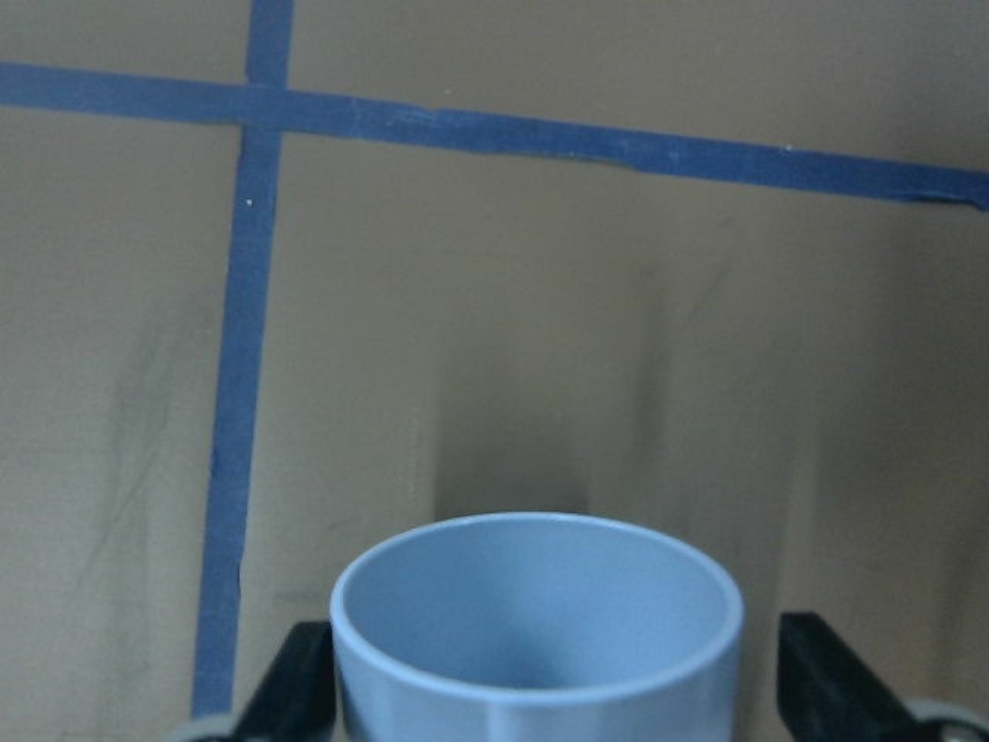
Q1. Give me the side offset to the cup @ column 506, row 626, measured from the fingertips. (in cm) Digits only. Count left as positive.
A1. 1.0

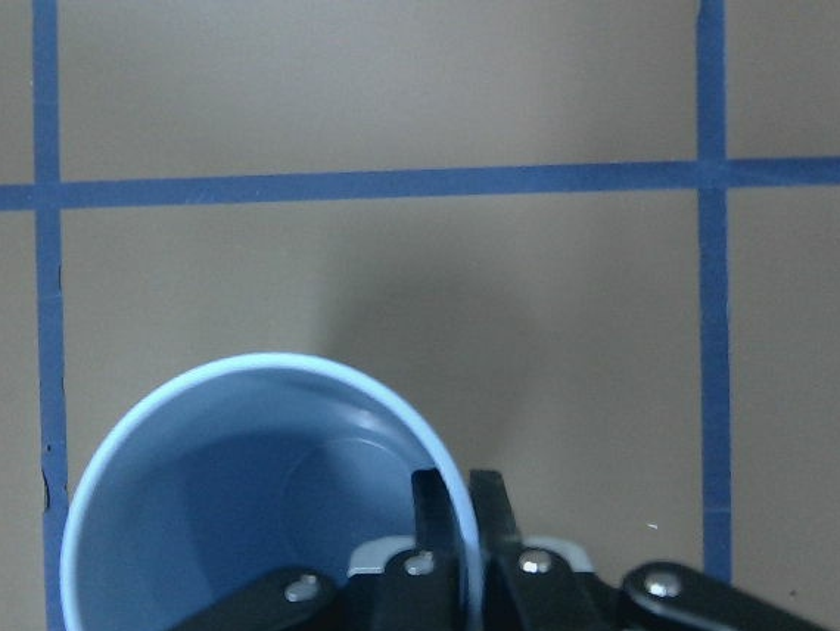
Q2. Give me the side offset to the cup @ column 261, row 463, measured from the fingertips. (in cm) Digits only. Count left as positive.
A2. 5.7

